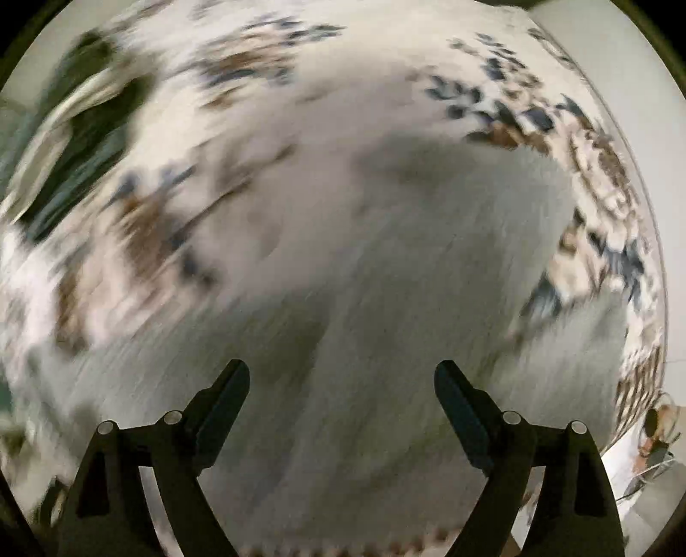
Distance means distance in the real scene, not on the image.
**Question:** Let me check the distance from the point at (214, 267) to the point at (205, 282).
**Answer:** Around 1.1 centimeters

**Question:** Estimate the camera's range to the point at (245, 459).
**Answer:** Around 13.7 centimeters

**Question:** Guess how far the point at (497, 365) is from the lens.
**Answer:** Around 14.5 centimeters

**Question:** depth of the point at (302, 422)
**Answer:** Around 14.0 centimeters

**Question:** From the point at (245, 459), how far is the point at (449, 374)?
**Answer:** Around 13.3 centimeters

